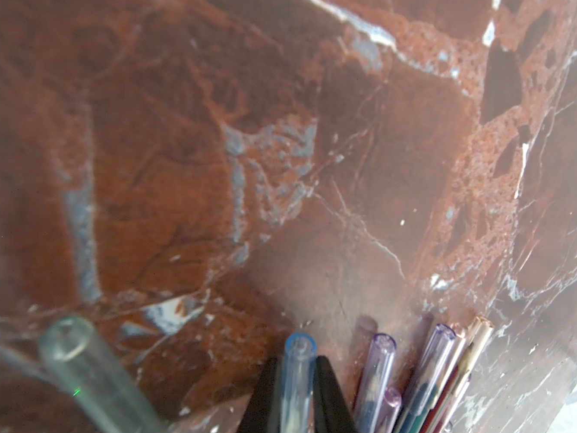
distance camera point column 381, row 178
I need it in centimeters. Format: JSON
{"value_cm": 8.9}

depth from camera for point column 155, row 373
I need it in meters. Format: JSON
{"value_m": 0.076}

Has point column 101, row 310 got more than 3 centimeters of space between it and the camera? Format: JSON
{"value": true}

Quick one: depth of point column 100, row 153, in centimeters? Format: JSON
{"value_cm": 5.3}

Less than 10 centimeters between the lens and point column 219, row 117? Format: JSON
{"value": true}

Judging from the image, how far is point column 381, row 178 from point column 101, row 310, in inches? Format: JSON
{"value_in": 3.1}

